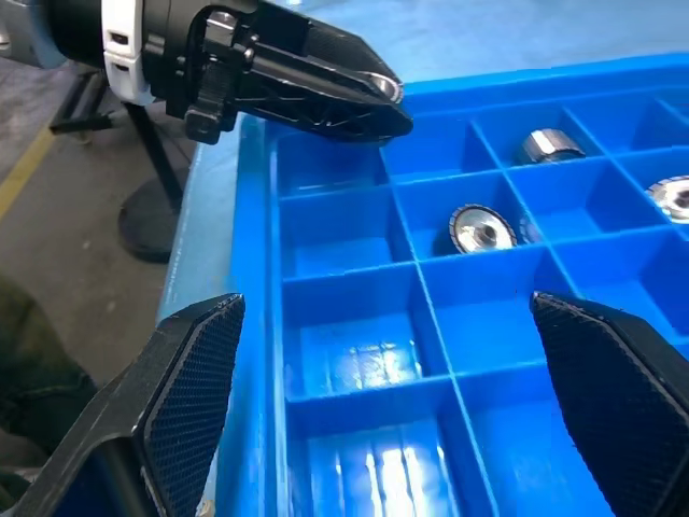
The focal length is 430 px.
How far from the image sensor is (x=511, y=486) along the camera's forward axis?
154mm

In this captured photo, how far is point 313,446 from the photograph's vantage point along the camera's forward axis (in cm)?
16.5

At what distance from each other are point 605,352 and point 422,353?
0.113 metres

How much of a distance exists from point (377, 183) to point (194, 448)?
186 millimetres

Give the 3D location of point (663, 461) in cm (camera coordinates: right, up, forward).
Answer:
(4.7, -2.9, 6.1)

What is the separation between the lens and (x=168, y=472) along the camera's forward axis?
0.063 m

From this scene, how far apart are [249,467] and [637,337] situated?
96mm

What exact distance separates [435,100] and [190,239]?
0.169 metres

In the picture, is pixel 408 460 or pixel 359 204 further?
pixel 359 204

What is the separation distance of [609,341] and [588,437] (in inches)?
0.81

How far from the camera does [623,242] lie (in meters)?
0.184

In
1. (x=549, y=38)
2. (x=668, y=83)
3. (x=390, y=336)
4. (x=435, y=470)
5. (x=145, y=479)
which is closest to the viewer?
(x=145, y=479)

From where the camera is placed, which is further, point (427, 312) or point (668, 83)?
point (668, 83)

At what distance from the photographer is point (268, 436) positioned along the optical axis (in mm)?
121

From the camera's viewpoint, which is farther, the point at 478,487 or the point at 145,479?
the point at 478,487

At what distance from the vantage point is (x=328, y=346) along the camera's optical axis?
0.193 metres

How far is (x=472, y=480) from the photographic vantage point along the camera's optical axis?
0.138 m

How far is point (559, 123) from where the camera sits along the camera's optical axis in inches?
9.56

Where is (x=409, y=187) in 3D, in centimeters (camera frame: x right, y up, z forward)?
(3.4, 3.4, 20.8)

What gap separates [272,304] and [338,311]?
0.045m

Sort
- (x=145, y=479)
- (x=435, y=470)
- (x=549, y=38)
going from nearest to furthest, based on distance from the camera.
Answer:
(x=145, y=479), (x=435, y=470), (x=549, y=38)

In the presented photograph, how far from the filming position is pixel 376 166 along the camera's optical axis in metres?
0.236

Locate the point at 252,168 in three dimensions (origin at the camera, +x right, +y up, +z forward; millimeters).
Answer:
(-39, 41, 195)
